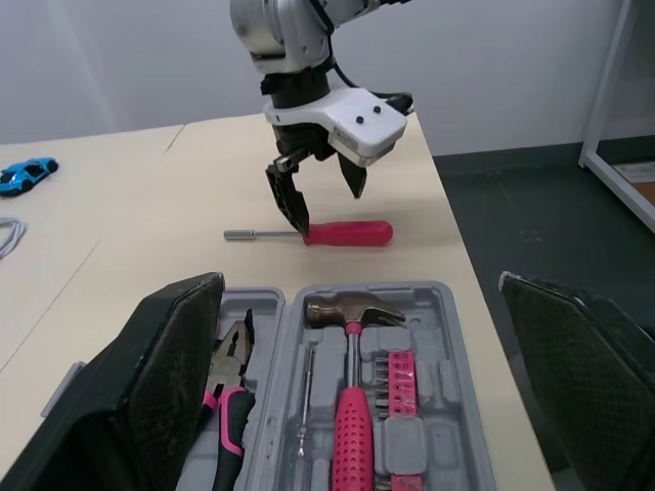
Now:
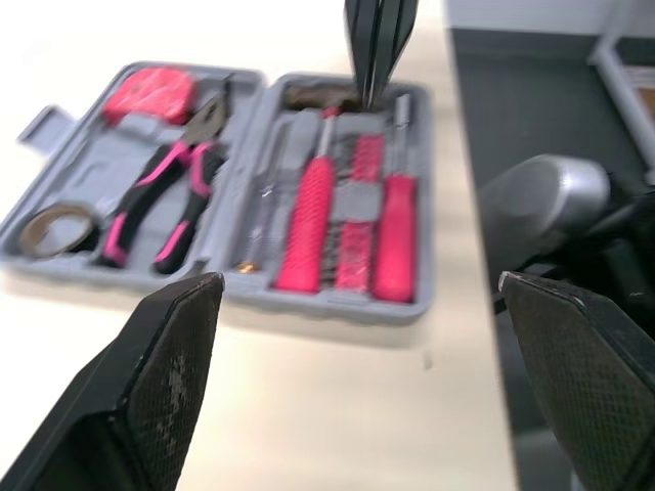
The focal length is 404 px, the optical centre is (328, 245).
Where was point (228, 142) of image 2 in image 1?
[255, 380]
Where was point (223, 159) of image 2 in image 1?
[252, 402]
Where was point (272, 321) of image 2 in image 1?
out of view
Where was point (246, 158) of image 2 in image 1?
[275, 401]
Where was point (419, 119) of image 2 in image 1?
[444, 322]
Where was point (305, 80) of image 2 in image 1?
[323, 292]
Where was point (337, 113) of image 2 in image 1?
[360, 327]
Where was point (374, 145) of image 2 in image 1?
[405, 364]
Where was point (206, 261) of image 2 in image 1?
out of view
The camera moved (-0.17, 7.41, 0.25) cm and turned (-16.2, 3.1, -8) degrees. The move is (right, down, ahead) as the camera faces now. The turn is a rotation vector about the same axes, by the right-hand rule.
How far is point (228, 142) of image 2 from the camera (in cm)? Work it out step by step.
Same point in image 1: (255, 380)
Lens distortion: small
Corrected for the turn = (255, 380) rotated by (16.2, -3.1, 8) degrees = (226, 250)
Parallax in y = 250 - 142 = 108 px
Pixels from centre = 250 - 245 = 5 px
Depth = (focal length * move down - pixels from centre * move ahead) / parallax = (404 * 7.41 - 5 * 0.25) / 108 = (2993.64 - 1.25) / 108 = 2992.39 / 108 = 27.7 cm
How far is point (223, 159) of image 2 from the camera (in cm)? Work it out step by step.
Same point in image 1: (252, 402)
Lens distortion: small
Corrected for the turn = (252, 402) rotated by (16.2, -3.1, 8) degrees = (222, 269)
Parallax in y = 269 - 159 = 110 px
Pixels from centre = 269 - 245 = 24 px
Depth = (focal length * move down - pixels from centre * move ahead) / parallax = (404 * 7.41 - 24 * 0.25) / 110 = (2993.64 - 6) / 110 = 2987.64 / 110 = 27.2 cm
